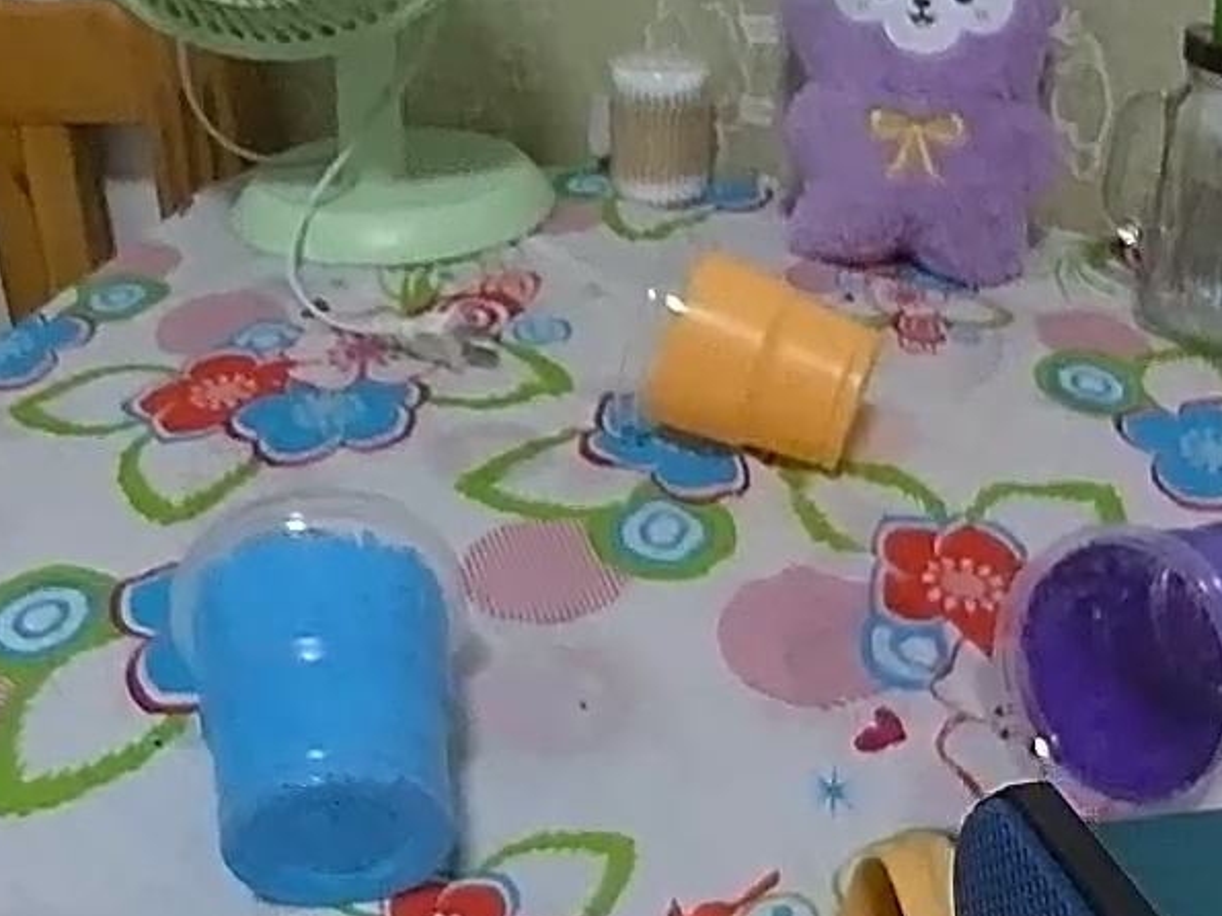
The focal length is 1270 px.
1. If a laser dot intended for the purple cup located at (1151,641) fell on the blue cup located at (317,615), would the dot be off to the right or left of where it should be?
Left
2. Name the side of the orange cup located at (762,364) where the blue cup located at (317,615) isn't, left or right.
Right
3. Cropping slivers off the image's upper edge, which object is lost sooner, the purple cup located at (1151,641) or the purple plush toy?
The purple plush toy
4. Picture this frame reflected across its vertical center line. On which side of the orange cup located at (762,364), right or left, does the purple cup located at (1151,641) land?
Left
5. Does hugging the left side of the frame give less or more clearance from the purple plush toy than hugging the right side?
More
